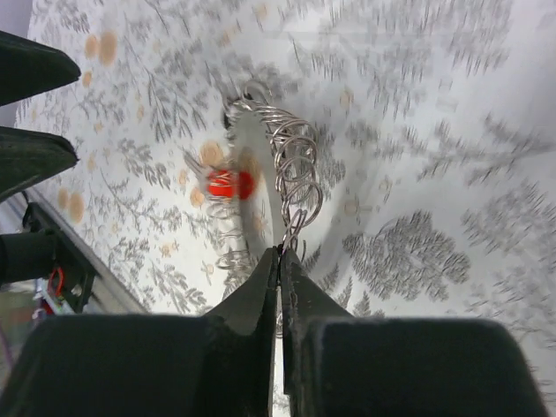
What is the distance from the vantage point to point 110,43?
401mm

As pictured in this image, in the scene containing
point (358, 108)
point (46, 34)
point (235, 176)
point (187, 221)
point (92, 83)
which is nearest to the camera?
point (358, 108)

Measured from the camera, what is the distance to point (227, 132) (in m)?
0.293

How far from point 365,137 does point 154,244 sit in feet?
0.784

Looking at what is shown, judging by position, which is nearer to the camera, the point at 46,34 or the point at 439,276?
the point at 439,276

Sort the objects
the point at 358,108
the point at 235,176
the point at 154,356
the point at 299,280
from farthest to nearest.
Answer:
the point at 235,176, the point at 358,108, the point at 299,280, the point at 154,356

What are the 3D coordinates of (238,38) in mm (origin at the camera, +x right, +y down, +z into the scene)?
(-32, -140, 286)

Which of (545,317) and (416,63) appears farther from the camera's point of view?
(416,63)

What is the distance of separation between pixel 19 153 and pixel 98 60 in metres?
0.364

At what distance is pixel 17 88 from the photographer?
146mm

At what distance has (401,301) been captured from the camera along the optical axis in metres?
0.209

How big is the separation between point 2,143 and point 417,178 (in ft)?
0.640

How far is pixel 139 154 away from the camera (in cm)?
36.9

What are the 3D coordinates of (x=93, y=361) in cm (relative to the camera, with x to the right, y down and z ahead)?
(-1.7, 1.4, 3.2)

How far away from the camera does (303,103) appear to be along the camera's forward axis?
25.0 cm

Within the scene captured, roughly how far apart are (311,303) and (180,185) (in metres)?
0.266

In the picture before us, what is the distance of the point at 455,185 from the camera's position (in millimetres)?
191

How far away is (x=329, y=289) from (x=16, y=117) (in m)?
0.611

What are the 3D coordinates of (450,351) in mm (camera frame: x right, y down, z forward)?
(16, 13, 32)

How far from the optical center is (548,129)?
167 mm

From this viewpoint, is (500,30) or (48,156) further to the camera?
(500,30)

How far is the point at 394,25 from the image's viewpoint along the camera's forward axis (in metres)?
0.211

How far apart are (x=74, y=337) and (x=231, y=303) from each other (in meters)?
0.056
